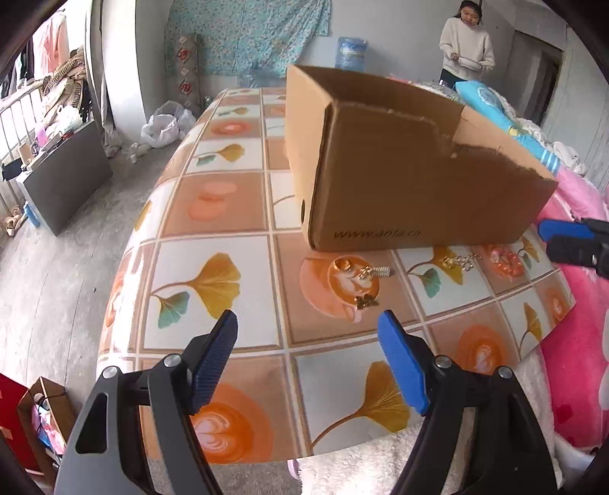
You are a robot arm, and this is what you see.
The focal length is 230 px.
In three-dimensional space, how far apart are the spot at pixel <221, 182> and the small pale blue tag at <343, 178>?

no small pale blue tag in view

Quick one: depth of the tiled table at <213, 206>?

0.20 metres

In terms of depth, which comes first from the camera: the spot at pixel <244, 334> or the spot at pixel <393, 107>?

the spot at pixel <244, 334>

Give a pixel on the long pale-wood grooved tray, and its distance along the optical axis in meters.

not in this picture

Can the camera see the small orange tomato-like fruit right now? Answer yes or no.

no

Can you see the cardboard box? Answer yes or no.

yes

